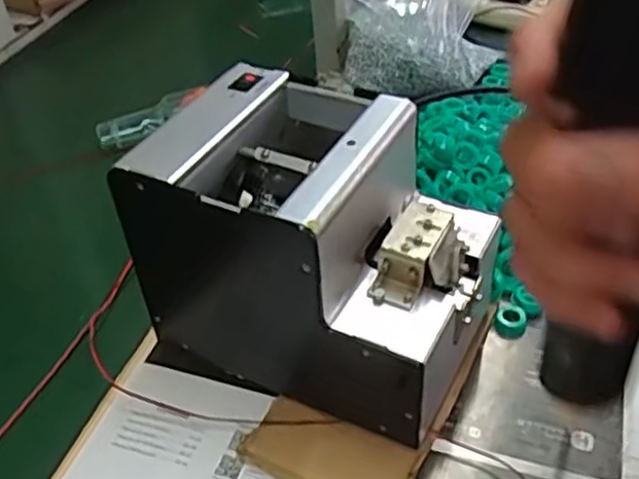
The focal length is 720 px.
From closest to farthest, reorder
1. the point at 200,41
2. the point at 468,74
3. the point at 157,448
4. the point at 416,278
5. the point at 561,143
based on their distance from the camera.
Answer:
the point at 561,143 < the point at 416,278 < the point at 157,448 < the point at 468,74 < the point at 200,41

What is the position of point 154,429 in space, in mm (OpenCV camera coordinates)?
(-97, 112, 427)

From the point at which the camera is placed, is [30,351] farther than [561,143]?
Yes

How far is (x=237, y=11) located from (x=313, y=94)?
3.206 feet

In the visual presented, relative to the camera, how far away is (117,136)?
69.1 cm

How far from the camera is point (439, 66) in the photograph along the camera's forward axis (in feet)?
2.241

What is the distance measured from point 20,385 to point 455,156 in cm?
62.6

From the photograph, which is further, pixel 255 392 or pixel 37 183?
pixel 37 183

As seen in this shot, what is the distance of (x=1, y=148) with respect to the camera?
86.2 centimetres

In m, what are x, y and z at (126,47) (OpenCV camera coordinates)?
(-0.330, -0.328, 1.232)

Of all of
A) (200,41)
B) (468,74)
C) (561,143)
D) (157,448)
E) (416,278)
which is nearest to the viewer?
(561,143)

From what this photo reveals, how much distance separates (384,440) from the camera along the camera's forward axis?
1.340ft

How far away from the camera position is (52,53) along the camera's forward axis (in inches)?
45.27

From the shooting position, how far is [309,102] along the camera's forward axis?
0.441m

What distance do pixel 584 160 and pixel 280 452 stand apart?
276mm

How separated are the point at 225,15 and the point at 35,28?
472 mm

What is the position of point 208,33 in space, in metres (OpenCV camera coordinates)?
(-0.203, -0.377, 1.321)

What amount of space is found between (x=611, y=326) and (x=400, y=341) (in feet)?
0.601

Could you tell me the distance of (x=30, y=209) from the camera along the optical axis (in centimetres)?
88.6

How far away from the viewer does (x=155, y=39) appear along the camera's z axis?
1.259 meters

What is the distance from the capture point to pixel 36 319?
0.890 meters

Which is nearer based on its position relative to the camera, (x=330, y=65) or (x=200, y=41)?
(x=330, y=65)

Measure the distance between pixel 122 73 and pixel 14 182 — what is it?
421mm
